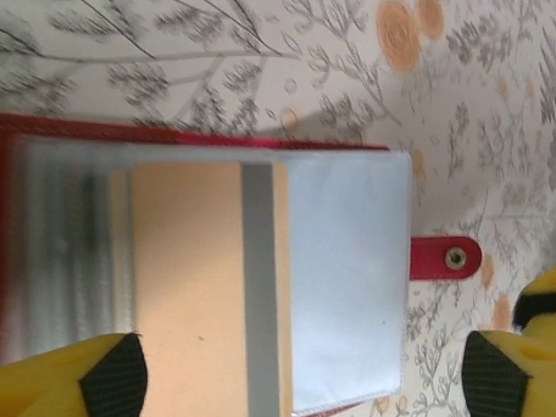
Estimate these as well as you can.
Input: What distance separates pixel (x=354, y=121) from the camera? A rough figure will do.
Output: 21 cm.
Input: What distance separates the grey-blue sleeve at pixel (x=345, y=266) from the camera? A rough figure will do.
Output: 17 cm.
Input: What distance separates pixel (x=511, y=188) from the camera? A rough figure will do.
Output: 34 cm.
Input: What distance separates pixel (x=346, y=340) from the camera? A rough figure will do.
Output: 17 cm.
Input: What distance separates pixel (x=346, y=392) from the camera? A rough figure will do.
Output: 18 cm.
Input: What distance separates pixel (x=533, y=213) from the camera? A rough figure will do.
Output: 37 cm.
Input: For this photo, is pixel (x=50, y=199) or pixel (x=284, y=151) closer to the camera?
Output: Pixel (x=50, y=199).
